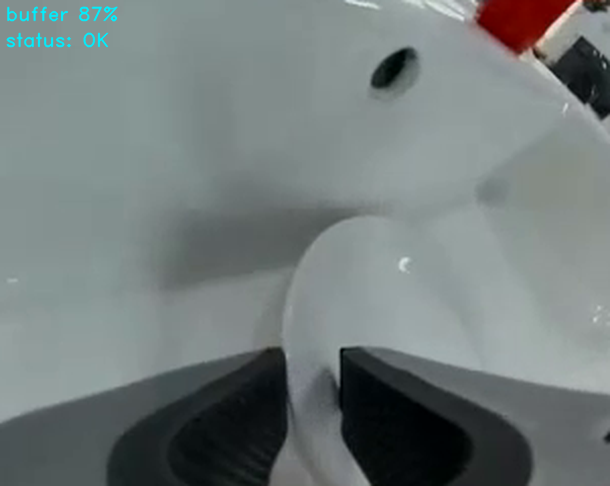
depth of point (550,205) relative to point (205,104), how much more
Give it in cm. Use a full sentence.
Along the depth axis, point (550,205) lies beyond point (205,104) by 14.4 centimetres.
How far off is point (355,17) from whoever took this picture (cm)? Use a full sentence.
Point (355,17) is at a depth of 8.5 centimetres.
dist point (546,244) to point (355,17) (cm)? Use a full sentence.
The distance from point (546,244) to point (355,17) is 25.2 centimetres.
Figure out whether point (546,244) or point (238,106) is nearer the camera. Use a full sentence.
Of point (238,106) and point (546,244), the camera is closer to point (238,106).
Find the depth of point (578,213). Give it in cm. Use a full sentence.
The distance between the lens and point (578,213) is 21.9 centimetres.
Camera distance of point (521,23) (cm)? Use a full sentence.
Point (521,23) appears at a camera distance of 15.0 centimetres.
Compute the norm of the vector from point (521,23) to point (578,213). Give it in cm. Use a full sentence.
From point (521,23) to point (578,213) it is 17.4 centimetres.
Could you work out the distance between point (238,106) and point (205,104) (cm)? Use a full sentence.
The distance separating point (238,106) and point (205,104) is roughly 1.1 centimetres.
